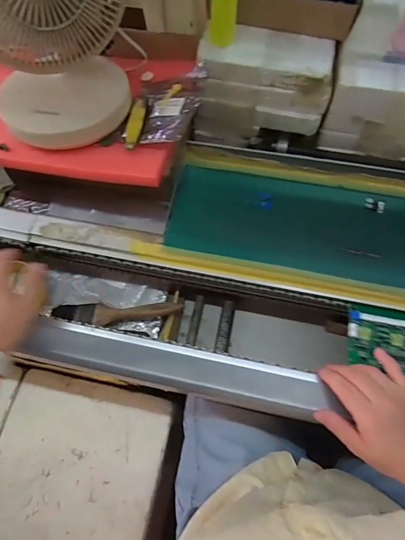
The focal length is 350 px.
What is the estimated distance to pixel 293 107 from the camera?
57.8cm

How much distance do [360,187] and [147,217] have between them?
34.3 cm

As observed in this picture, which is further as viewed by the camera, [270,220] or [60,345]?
[270,220]

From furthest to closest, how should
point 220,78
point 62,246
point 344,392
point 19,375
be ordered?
point 19,375 → point 220,78 → point 62,246 → point 344,392

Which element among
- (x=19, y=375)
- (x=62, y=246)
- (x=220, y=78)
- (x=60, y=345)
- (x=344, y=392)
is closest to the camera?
(x=344, y=392)

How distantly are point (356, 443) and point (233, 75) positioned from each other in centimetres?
54.2

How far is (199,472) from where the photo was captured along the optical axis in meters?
0.497

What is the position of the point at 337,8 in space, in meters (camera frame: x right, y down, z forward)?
(0.204, -0.395, 0.523)

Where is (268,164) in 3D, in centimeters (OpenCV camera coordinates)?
(9.9, -15.8, 52.0)

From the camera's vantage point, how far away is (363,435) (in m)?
0.343

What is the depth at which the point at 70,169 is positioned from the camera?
0.501m

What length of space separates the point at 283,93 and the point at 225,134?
130mm

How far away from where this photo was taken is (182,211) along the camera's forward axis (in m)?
0.492

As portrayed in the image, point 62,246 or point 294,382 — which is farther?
point 62,246

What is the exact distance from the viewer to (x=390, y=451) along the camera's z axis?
1.086ft

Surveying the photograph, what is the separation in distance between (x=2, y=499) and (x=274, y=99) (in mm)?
782

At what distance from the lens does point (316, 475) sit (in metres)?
0.449

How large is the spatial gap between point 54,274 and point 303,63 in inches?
20.17

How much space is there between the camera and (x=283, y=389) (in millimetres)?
391

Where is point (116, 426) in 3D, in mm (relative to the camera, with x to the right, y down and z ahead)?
(-146, 266, 588)

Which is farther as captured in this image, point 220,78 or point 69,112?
point 220,78

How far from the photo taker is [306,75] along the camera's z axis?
0.531 meters

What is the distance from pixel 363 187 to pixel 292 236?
0.461 ft
